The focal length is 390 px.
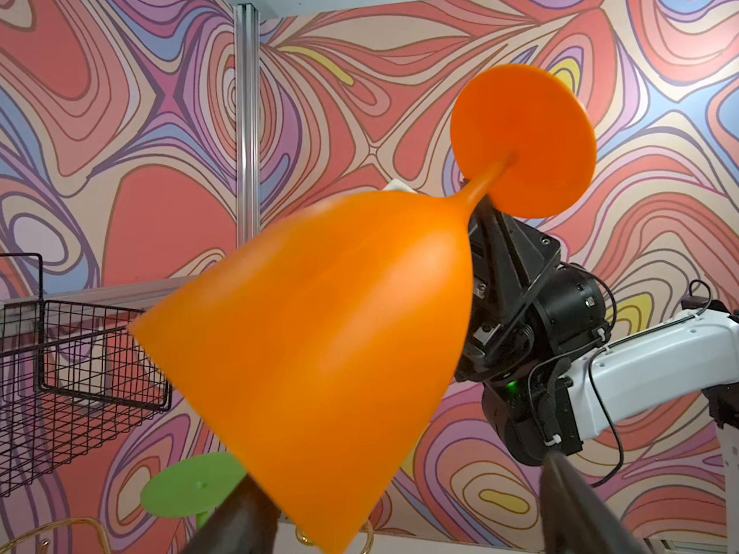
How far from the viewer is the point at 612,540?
0.219ft

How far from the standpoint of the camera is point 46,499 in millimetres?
491

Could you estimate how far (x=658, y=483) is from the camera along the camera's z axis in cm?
68.5

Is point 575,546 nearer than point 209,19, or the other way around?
point 575,546

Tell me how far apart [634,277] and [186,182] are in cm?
79.6

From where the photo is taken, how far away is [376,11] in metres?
0.73

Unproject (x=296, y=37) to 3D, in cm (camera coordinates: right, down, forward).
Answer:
(-14.3, -45.2, 77.8)

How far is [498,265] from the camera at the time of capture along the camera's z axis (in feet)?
0.75

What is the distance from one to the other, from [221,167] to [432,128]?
16.05 inches

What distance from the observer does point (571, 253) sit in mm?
683

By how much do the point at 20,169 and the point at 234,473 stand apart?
0.40 meters

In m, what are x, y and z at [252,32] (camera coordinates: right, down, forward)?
(-0.232, -0.461, 0.786)

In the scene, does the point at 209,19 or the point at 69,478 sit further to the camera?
the point at 209,19

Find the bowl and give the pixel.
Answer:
(334, 326)

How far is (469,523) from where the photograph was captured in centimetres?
77.7

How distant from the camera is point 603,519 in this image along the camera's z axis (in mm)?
71

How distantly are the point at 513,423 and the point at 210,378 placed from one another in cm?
29.9

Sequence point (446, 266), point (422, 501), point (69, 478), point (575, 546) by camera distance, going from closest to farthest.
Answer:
point (575, 546) < point (446, 266) < point (69, 478) < point (422, 501)
